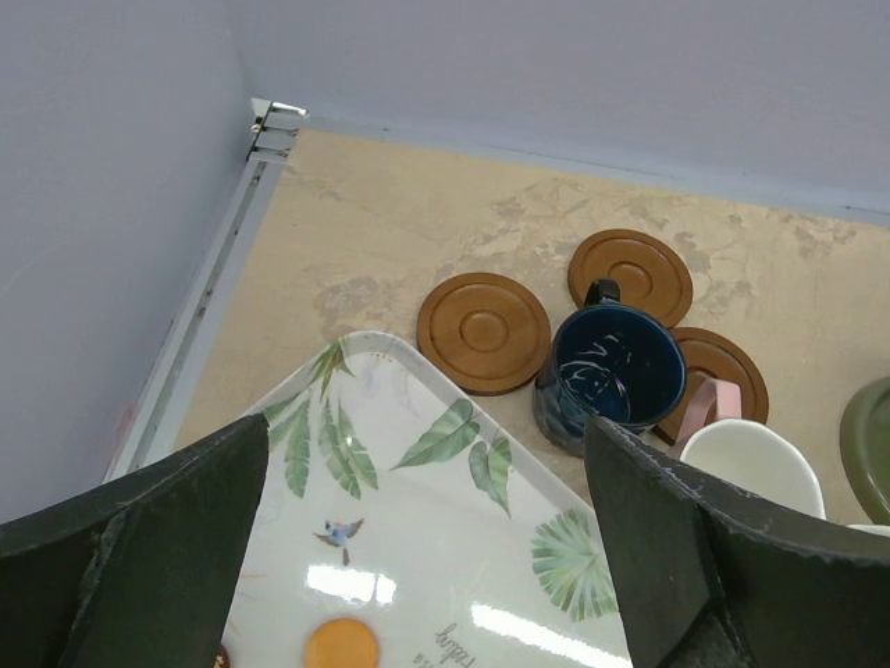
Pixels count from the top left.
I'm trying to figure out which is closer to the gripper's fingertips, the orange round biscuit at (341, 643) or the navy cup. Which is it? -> the orange round biscuit
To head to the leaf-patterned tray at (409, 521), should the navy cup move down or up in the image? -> down
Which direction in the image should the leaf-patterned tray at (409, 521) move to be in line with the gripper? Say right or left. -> right
